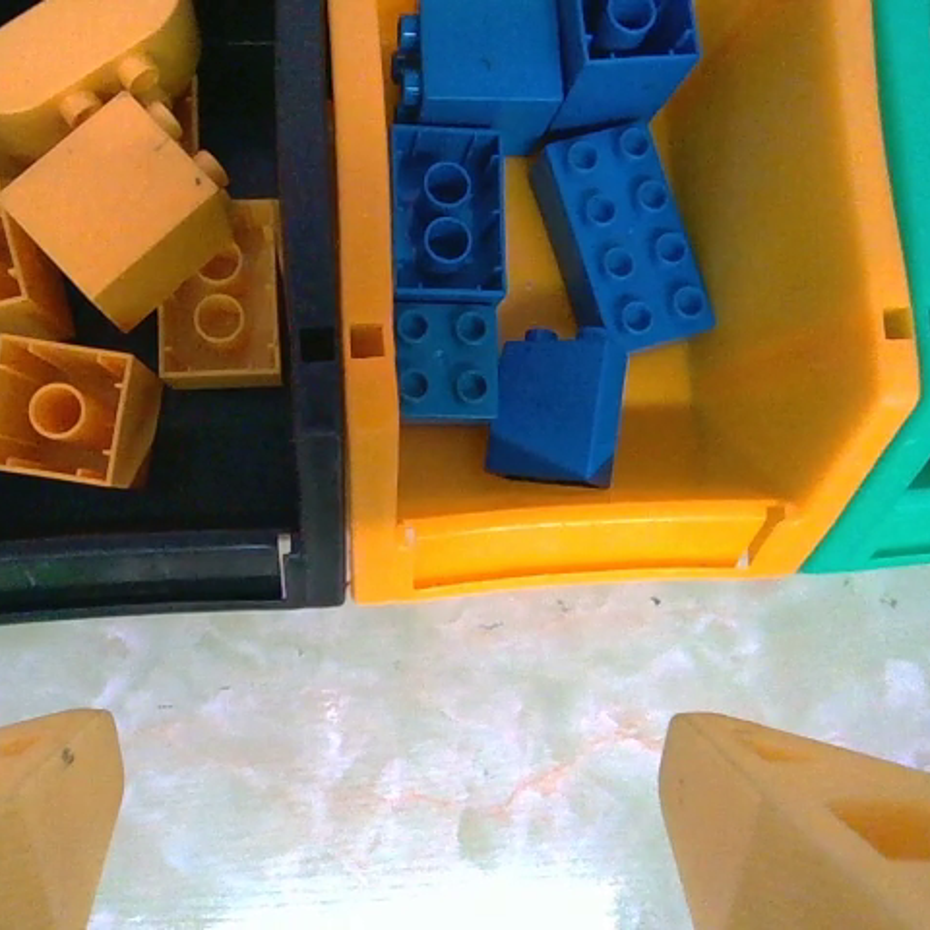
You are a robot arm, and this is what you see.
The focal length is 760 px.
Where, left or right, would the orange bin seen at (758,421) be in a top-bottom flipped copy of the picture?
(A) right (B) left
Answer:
A
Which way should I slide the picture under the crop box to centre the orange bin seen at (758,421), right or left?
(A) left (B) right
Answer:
A
